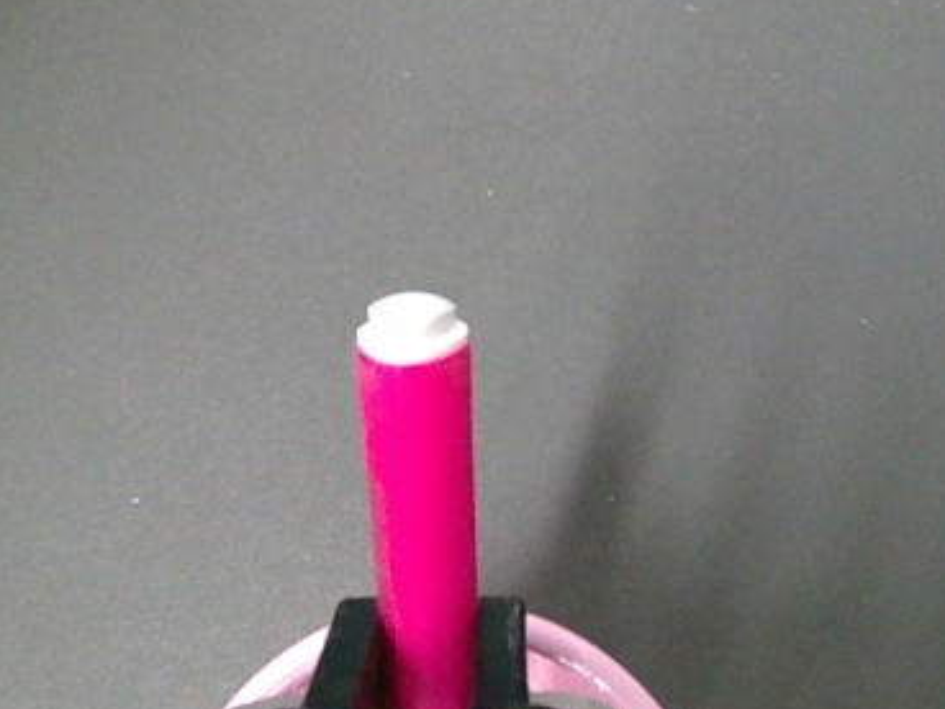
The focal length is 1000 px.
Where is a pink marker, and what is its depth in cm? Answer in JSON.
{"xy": [417, 340], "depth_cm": 13.2}
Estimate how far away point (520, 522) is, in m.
0.258
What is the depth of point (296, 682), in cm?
16.0
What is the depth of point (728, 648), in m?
0.248
